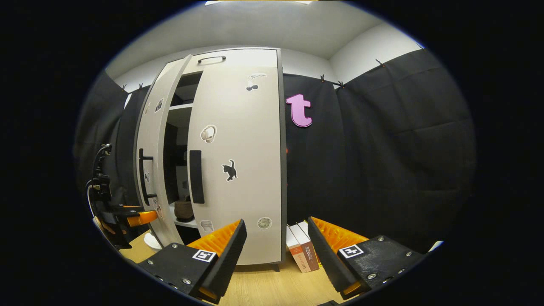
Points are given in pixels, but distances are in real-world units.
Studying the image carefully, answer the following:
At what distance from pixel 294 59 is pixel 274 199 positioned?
169.7 cm

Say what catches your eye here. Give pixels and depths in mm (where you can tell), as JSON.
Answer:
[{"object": "shoe cabinet", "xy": [238, 161], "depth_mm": 353}, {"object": "wooden bench", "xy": [264, 289]}]

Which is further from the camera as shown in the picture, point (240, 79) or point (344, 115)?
point (344, 115)

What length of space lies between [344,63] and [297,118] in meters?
1.239

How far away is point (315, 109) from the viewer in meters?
0.992

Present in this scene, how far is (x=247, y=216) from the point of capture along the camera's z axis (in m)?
0.344

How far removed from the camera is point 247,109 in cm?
37.0

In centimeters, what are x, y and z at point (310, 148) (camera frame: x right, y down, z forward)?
(27.0, -6.7, 94.6)

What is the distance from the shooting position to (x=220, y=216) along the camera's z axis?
0.330 m

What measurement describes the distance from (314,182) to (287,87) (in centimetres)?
86.8

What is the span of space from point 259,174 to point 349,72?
1.642 meters

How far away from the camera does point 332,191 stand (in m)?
0.934

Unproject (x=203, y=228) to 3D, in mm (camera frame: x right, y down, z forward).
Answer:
(-208, 247, 318)

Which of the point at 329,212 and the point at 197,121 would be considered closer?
the point at 197,121

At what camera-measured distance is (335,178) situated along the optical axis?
0.950m

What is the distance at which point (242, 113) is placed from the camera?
367mm

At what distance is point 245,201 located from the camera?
1.137ft

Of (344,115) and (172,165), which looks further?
(344,115)
